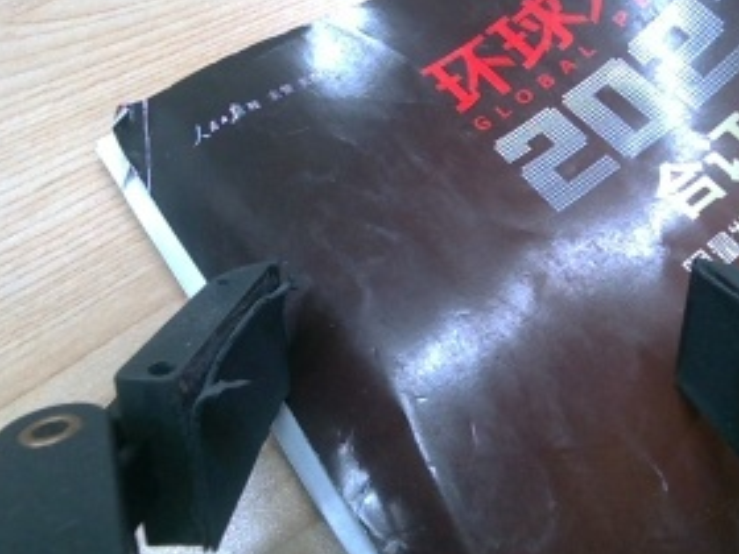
Pixel (463, 120) lies at roughly 13.2 cm from the camera.
The depth offset of pixel (273, 125) relative to pixel (587, 521) is 4.3 cm.
Of the two, pixel (531, 6) and pixel (719, 407), the farther is pixel (531, 6).
Pixel (492, 135) appears at a camera distance of 12.9 cm.
Seen from the camera, pixel (262, 484) lies at a depth of 10.4 cm.
